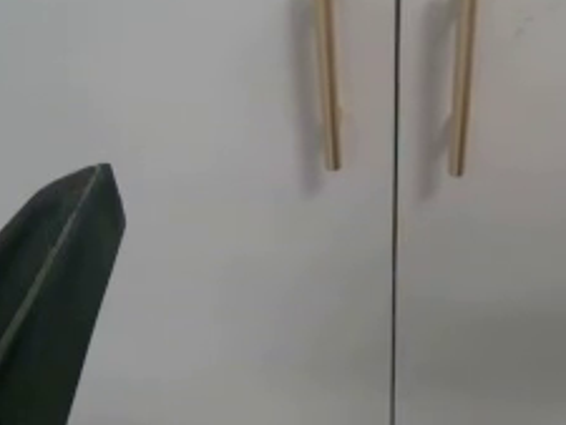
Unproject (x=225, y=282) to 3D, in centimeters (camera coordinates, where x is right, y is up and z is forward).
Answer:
(-4.2, -5.3, 61.9)

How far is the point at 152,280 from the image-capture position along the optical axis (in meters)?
0.63

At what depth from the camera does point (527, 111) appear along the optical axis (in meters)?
0.48

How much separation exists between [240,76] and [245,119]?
0.03 meters

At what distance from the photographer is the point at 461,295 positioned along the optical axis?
23.52 inches

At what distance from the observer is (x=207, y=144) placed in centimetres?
52.9

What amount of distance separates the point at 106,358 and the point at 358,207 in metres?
0.28

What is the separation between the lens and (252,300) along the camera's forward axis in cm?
62.9

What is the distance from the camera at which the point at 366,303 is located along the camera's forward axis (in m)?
0.61

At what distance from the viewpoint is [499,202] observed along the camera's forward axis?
0.53m

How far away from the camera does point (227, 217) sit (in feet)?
1.88

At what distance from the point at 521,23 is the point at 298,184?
0.18 m

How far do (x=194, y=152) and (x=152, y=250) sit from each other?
0.10 metres

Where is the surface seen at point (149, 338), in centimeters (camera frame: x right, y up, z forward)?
(-10.7, -10.2, 67.8)

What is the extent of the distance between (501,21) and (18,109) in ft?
0.99

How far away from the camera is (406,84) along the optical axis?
47.6cm

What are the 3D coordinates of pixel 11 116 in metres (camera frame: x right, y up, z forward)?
(-0.171, 0.060, 0.538)
